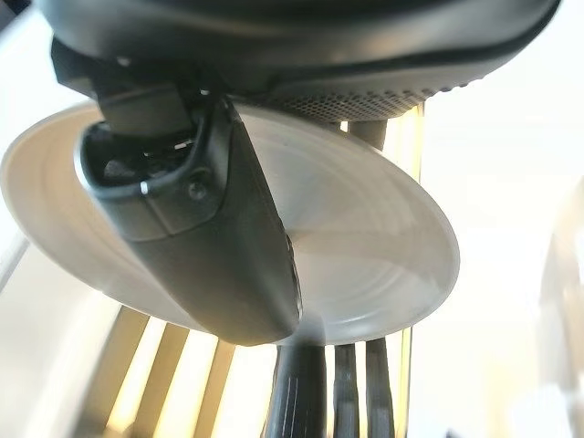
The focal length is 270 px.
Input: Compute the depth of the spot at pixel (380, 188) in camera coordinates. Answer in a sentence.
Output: The estimated depth of the spot at pixel (380, 188) from the camera is 9.6 cm.
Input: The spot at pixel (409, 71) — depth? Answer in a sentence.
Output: The estimated depth of the spot at pixel (409, 71) from the camera is 5.7 cm.
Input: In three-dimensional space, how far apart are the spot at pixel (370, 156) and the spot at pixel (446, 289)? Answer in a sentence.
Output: Measured point to point, the spot at pixel (370, 156) and the spot at pixel (446, 289) are 9.1 cm apart.
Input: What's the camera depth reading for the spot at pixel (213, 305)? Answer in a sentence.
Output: In this image, the depth of the spot at pixel (213, 305) is roughly 7.6 cm.
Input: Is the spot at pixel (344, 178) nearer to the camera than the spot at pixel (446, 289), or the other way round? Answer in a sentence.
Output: The spot at pixel (446, 289) and the spot at pixel (344, 178) differ in depth, and the closer of them is the spot at pixel (344, 178).
